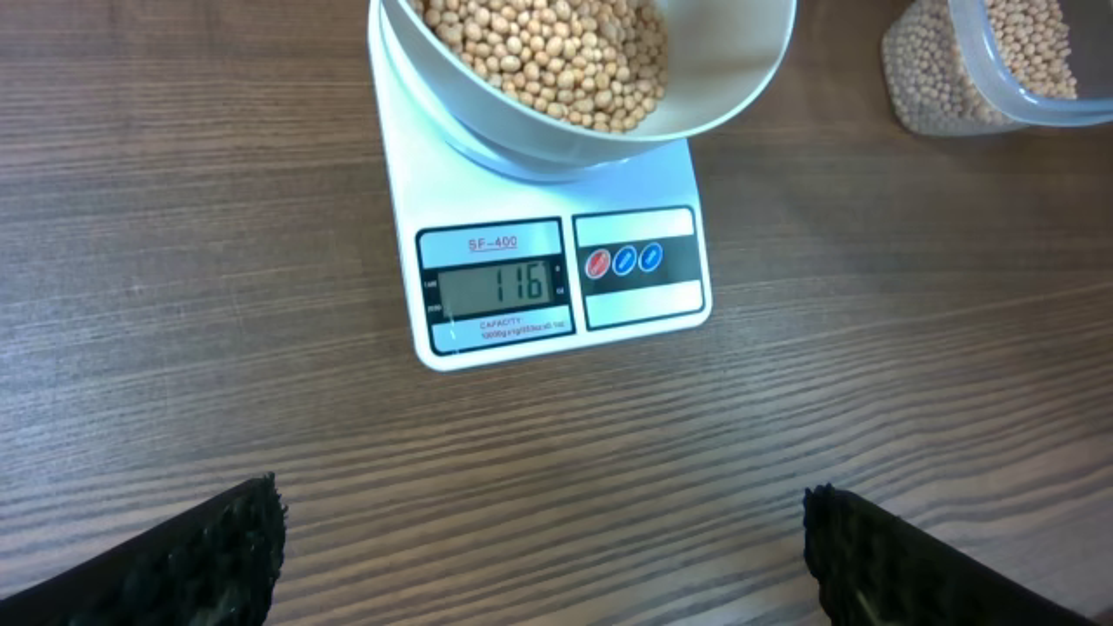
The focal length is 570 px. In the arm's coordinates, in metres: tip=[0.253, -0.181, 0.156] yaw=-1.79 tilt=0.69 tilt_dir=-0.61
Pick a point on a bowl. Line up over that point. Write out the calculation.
Bowl: pixel (727, 33)
Spot straight below the gripper: (441, 451)
Offset right in the picture ~ 0.108 m
Offset up in the picture ~ 0.182 m
Picture right, in the arm's axes = (cos(yaw), sin(yaw)) = (cos(-1.79), sin(-1.79)) = (-0.217, -0.976)
Picture up, in the arm's axes = (-sin(yaw), cos(yaw)) = (0.976, -0.217)
Move = offset right * picture right + offset up * picture up = 0.108 * (-0.217, -0.976) + 0.182 * (0.976, -0.217) = (0.154, -0.145) m
Goal = tip + move = (0.253, -0.181) + (0.154, -0.145) = (0.407, -0.326) m
Distance to move = sqrt(0.154**2 + (-0.145)**2) = 0.212 m
Lined up before the move (within 0.02 m)? 0.212 >= 0.02, so no
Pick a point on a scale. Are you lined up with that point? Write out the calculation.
Scale: pixel (553, 253)
Spot straight below the gripper: (441, 451)
Offset right in the picture ~ 0.046 m
Offset up in the picture ~ 0.091 m
Picture right, in the arm's axes = (cos(yaw), sin(yaw)) = (cos(-1.79), sin(-1.79)) = (-0.217, -0.976)
Picture up, in the arm's axes = (-sin(yaw), cos(yaw)) = (0.976, -0.217)
Move = offset right * picture right + offset up * picture up = 0.046 * (-0.217, -0.976) + 0.091 * (0.976, -0.217) = (0.079, -0.065) m
Goal = tip + move = (0.253, -0.181) + (0.079, -0.065) = (0.332, -0.246) m
Distance to move = sqrt(0.079**2 + (-0.065)**2) = 0.102 m
Lined up (within 0.02 m)? 0.102 >= 0.02, so no
